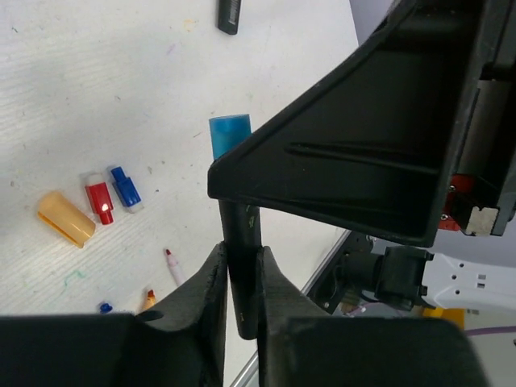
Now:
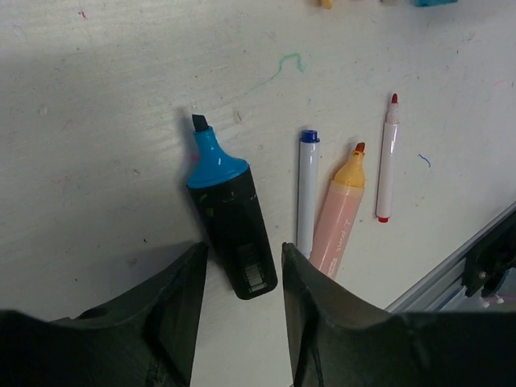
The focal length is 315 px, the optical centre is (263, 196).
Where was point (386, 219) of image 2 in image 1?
hidden
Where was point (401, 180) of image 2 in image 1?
hidden
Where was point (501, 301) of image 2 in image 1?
[364, 309]
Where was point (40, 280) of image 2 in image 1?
out of view
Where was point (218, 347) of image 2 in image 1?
out of view
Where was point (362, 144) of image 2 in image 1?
[150, 292]
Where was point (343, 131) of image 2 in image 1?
[136, 288]
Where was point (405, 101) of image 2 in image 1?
[182, 245]
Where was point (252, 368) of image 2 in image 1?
out of view
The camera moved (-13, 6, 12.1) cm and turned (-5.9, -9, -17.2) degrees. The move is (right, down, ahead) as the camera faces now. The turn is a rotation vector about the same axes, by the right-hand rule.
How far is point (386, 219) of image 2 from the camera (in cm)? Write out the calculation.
In image 1: hidden, so can't triangulate
Depth ≈ 22.4 cm
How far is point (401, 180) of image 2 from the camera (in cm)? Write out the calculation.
In image 1: hidden, so can't triangulate
Depth ≈ 23.2 cm
